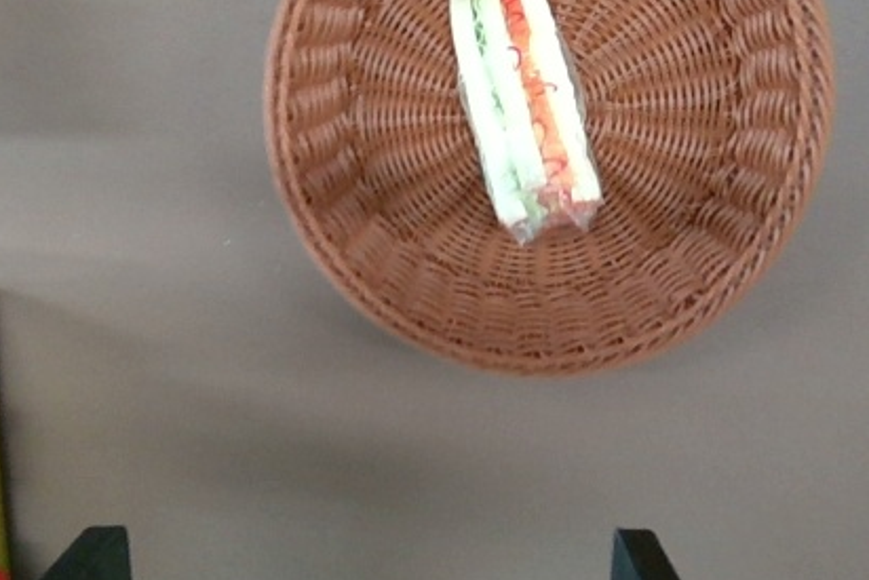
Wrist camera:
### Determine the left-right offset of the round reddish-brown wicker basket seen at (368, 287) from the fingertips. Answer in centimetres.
Best guess: 2.6 centimetres left.

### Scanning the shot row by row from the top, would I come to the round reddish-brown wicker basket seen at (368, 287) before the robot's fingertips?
Yes.

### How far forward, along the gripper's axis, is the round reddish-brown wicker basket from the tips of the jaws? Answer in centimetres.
About 31.0 centimetres along the axis.

